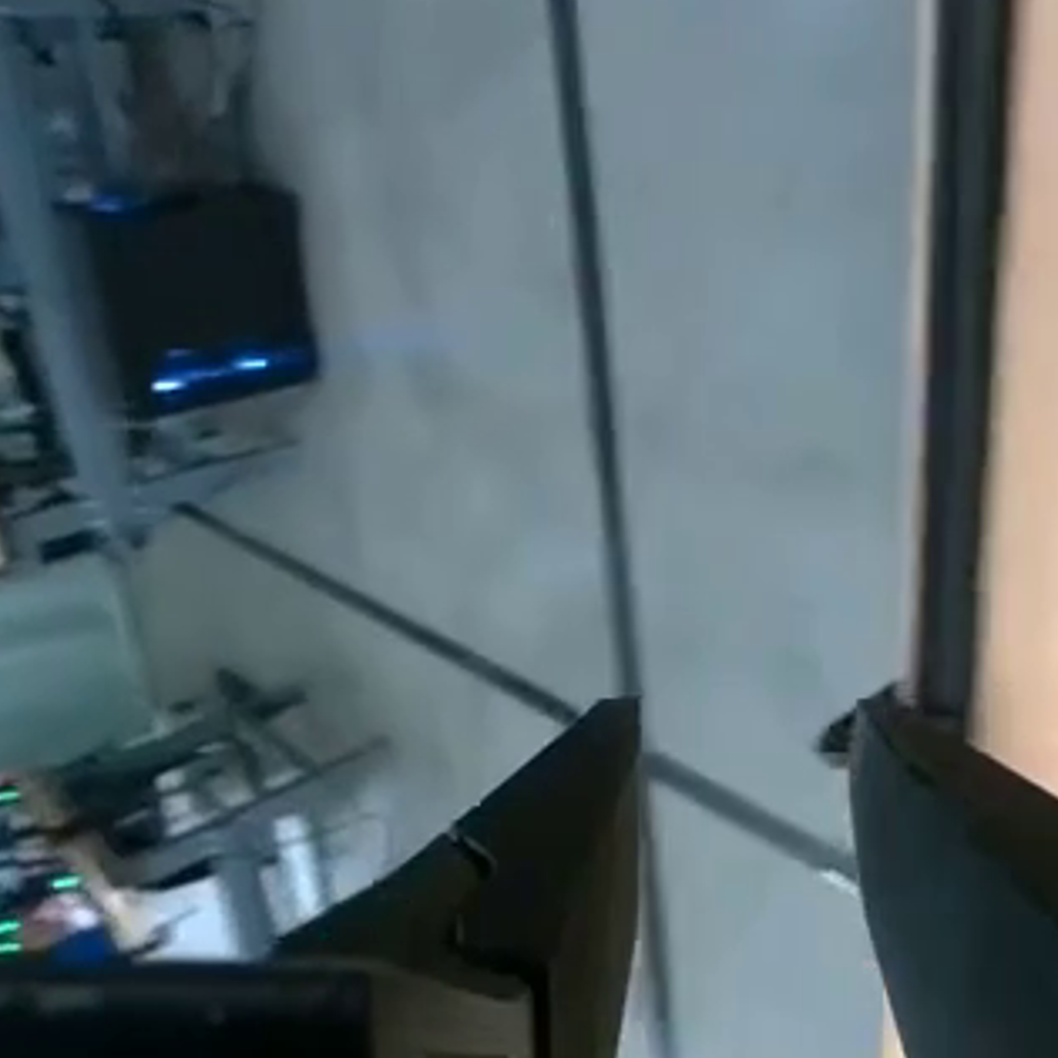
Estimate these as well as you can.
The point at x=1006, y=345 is 0 millimeters above the table.
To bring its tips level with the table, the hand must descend 300 millimeters.
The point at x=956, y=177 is 18 millimeters above the table.
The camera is 371 millimeters above the table.
